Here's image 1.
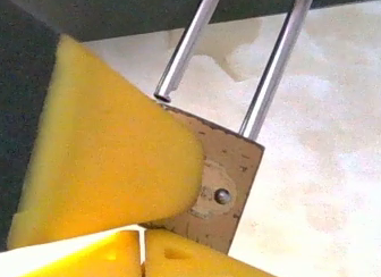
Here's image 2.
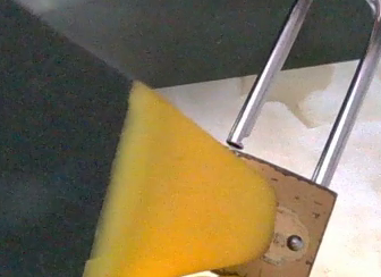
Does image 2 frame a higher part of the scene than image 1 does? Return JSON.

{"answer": "yes"}

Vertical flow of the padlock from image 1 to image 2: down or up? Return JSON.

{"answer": "down"}

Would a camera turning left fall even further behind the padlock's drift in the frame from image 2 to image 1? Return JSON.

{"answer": "no"}

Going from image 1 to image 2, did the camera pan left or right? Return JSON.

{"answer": "left"}

